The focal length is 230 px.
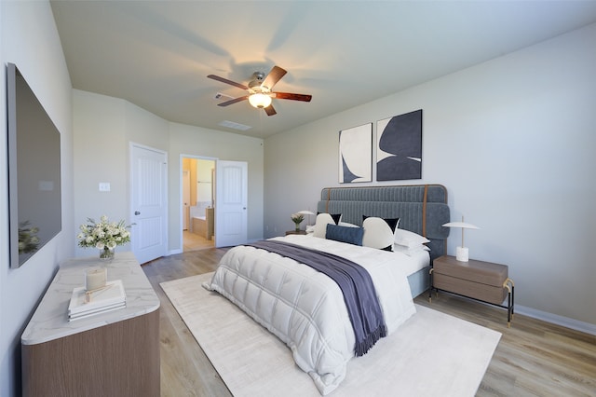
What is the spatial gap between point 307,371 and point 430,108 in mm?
3486

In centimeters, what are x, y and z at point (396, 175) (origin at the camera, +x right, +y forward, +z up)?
(153, 365, 36)

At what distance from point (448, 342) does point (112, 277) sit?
2.83 meters

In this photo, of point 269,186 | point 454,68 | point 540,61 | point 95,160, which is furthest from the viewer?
point 269,186

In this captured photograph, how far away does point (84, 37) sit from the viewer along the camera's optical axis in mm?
2357

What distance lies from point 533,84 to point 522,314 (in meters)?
2.53

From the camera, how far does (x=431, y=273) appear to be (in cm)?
289

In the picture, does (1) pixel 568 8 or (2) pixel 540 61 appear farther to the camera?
(2) pixel 540 61

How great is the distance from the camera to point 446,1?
6.38ft

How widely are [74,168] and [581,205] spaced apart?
617 centimetres

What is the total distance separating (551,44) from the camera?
243 centimetres

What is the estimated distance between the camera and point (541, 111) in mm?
2494

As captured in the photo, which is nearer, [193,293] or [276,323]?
[276,323]

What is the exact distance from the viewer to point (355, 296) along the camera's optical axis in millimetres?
1999

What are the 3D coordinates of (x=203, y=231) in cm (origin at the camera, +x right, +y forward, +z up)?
(-290, 719, -101)

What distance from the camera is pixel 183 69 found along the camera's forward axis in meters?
2.95

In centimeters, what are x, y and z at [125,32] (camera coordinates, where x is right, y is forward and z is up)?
(-169, 229, 163)

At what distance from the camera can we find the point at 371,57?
2.71 m

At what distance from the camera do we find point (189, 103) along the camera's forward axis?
4.06 meters

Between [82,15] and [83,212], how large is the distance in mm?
2676

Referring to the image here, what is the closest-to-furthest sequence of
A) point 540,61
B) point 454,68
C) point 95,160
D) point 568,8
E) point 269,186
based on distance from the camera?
point 568,8 → point 540,61 → point 454,68 → point 95,160 → point 269,186

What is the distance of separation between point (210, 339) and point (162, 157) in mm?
3997

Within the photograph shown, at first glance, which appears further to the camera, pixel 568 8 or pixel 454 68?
pixel 454 68
